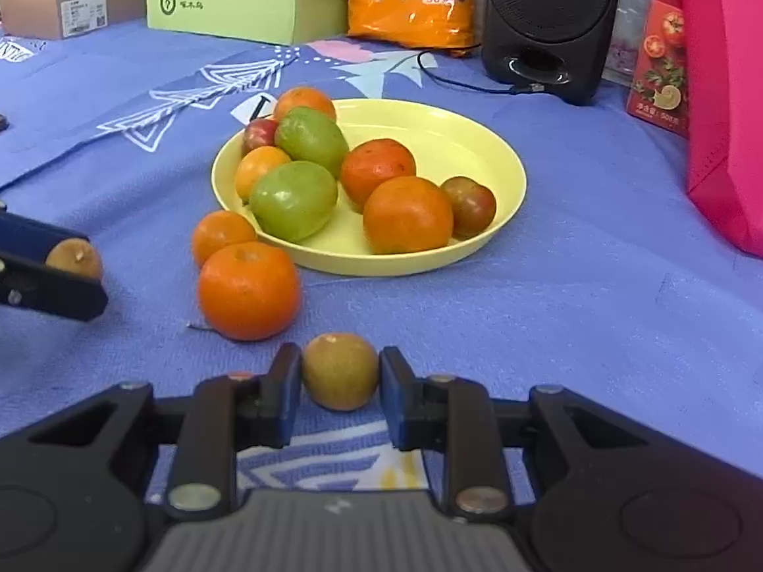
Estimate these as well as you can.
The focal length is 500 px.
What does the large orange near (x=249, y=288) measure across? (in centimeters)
3.9 centimeters
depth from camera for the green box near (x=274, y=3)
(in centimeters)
50.7 centimeters
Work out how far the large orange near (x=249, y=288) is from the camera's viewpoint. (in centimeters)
17.3 centimeters
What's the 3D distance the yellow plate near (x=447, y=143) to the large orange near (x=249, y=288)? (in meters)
0.212 meters
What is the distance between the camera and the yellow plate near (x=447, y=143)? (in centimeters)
33.4 centimeters
